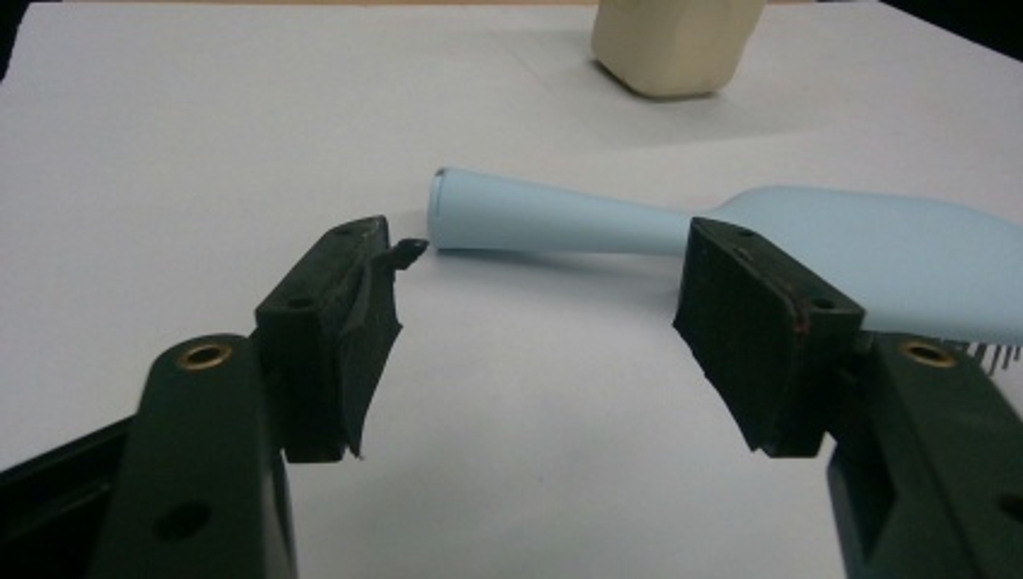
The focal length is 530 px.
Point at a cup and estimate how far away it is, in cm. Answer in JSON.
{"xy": [674, 42], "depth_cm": 30.8}
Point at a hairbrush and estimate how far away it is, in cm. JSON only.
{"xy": [809, 240], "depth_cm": 18.8}
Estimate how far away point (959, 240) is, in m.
0.18
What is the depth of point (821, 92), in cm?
39.3
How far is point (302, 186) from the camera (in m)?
0.23
